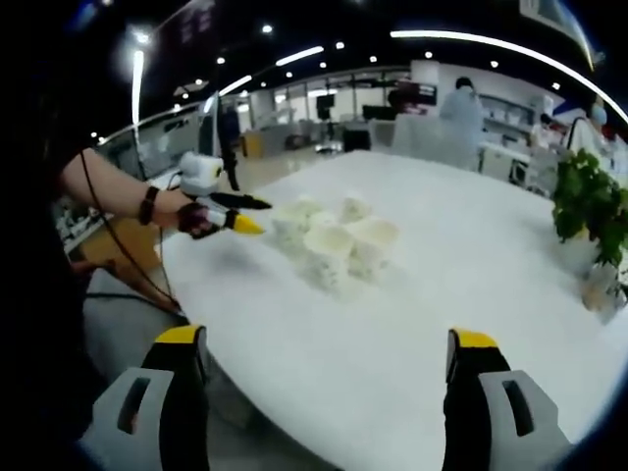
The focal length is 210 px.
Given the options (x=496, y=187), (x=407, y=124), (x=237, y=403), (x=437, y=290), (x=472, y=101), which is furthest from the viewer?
(x=472, y=101)

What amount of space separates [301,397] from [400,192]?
61.6 cm

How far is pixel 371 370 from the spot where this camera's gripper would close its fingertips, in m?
0.138

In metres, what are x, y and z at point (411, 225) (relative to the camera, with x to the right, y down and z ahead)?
(0.208, -0.032, 0.465)

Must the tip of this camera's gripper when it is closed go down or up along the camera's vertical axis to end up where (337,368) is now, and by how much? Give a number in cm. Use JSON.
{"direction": "down", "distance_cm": 10.1}

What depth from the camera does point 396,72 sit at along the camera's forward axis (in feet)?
11.960

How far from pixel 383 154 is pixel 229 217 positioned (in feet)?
3.476

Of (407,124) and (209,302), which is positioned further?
(407,124)

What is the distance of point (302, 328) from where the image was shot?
10.64 inches

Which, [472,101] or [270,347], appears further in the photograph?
[472,101]

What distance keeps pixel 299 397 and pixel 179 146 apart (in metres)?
6.049

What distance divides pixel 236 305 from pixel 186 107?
6.102 metres

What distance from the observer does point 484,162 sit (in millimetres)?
2023

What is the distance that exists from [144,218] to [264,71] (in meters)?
5.767

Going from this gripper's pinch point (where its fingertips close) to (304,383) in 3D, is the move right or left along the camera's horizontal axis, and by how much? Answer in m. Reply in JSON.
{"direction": "left", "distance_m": 0.034}

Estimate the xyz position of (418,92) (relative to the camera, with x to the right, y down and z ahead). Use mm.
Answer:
(1319, -2042, 2166)

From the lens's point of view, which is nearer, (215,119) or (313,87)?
(215,119)

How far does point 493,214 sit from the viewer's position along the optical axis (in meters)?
0.485

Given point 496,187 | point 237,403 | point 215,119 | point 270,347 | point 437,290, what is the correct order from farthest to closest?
1. point 496,187
2. point 215,119
3. point 437,290
4. point 270,347
5. point 237,403

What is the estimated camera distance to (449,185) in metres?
0.676

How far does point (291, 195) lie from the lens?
0.665 meters

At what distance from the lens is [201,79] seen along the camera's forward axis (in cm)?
330.0

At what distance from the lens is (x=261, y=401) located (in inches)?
7.08

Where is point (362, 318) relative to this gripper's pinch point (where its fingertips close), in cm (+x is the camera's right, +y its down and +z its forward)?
(4.3, 5.7, 14.8)

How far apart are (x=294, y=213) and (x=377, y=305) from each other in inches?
8.78

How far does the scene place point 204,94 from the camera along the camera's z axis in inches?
154.07

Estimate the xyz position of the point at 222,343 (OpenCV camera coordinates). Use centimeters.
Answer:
(-14.7, 15.2, 24.8)
